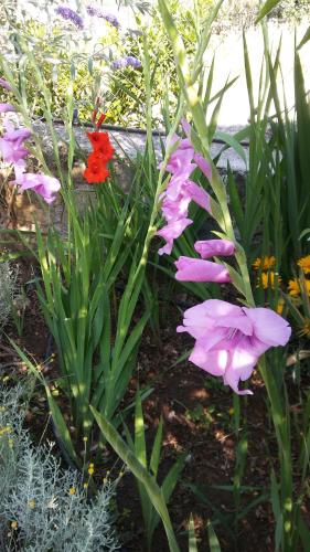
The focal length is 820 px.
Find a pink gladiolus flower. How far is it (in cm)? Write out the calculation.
Pixel: (232, 338)
Edges: (177, 330), (288, 339)
Size in pixels = sqrt((288 - 177)**2 + (339 - 330)**2) = 111 px
Actual size ~ 11.1 cm
Distance = focal length * actual size / size in pixels = 820 * 11.1 / 111 = 82.0 cm
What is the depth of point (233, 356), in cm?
81.6
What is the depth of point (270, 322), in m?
0.797
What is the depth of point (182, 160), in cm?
96.9
